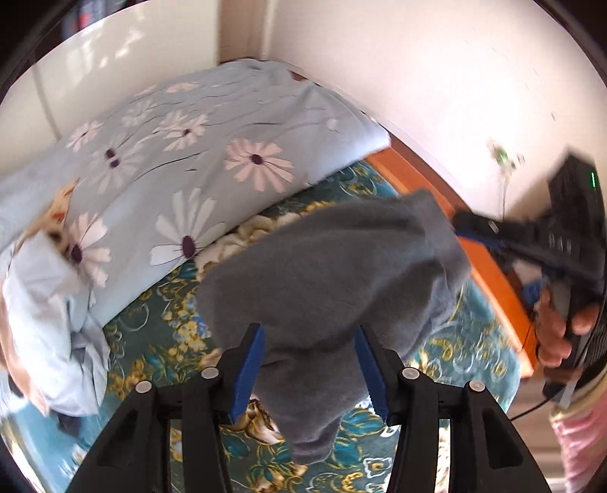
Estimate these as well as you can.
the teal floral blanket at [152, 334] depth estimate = 31.9 cm.
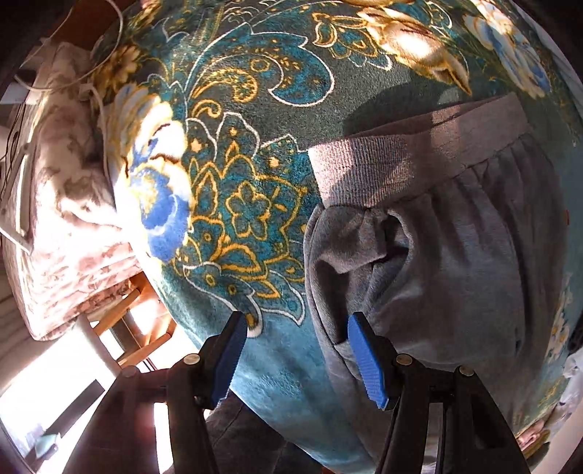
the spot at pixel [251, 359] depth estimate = 19.4 cm.
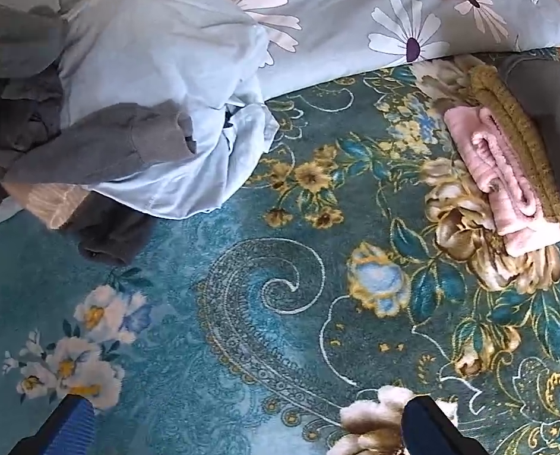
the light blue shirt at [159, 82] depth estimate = 36.8 cm.
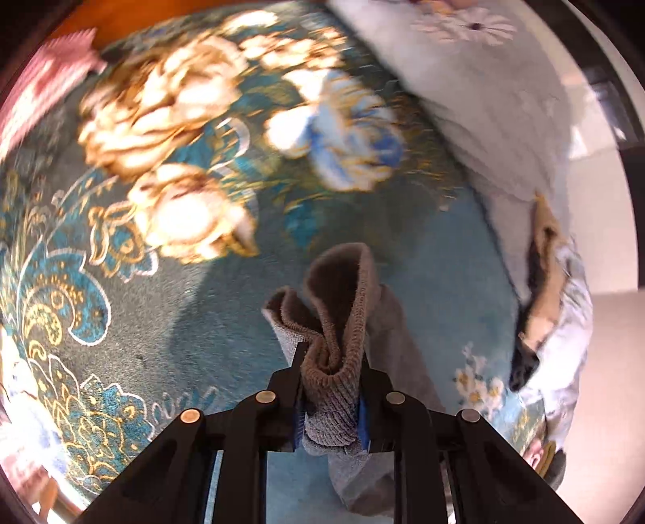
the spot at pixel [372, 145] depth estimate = 28.1 cm.
